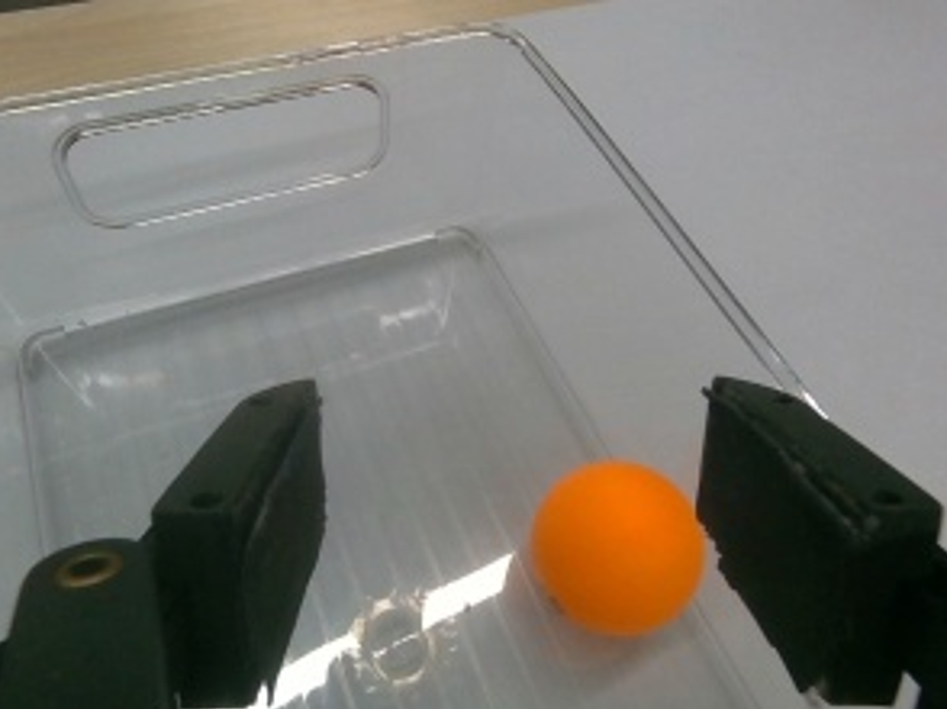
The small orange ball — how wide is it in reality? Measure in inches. 1.6
